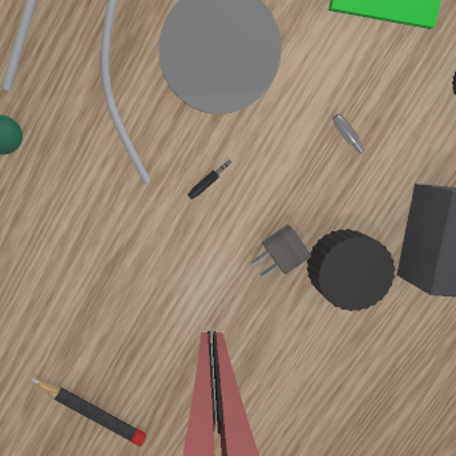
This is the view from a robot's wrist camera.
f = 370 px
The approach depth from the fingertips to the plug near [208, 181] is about 15.1 centimeters.
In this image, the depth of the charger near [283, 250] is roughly 27.6 centimeters.
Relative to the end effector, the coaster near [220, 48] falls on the right.
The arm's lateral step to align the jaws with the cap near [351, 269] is 11.3 centimeters to the right.
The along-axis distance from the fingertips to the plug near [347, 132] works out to 16.9 centimeters.
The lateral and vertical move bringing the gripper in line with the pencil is 8.5 centimeters to the left and 18.5 centimeters down.
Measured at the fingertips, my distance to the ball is 19.3 centimeters.
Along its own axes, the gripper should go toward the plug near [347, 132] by 10.9 centimeters to the right and 2.4 centimeters up.
